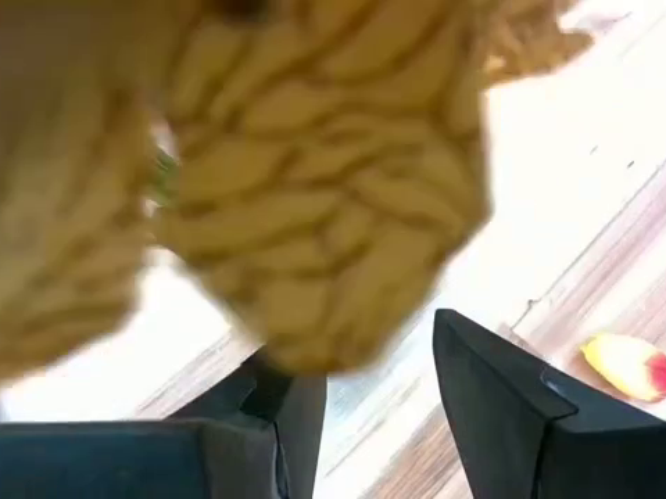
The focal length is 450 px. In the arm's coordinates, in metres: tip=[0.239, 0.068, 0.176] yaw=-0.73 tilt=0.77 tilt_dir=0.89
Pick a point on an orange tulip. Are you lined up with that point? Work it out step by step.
Orange tulip: at (634, 366)
Where the gripper would land if it went straight down: (370, 406)
Error right in the image: about 0.150 m
Error up in the image: about 0.018 m
Image right, in the arm's axes = (cos(yaw), sin(yaw)) = (cos(-0.73), sin(-0.73)) = (0.745, -0.667)
Image up, in the arm's axes = (-sin(yaw), cos(yaw)) = (0.667, 0.745)
Move = error right * image right + error up * image up = 0.150 * (0.745, -0.667) + 0.018 * (0.667, 0.745) = (0.124, -0.087) m
Target = tip + move = (0.239, 0.068) + (0.124, -0.087) = (0.363, -0.019) m
Length of the move = sqrt(0.124^2 + (-0.087)^2) = 0.151 m
Lined up (within 0.02 m)? 0.151 >= 0.02, so no
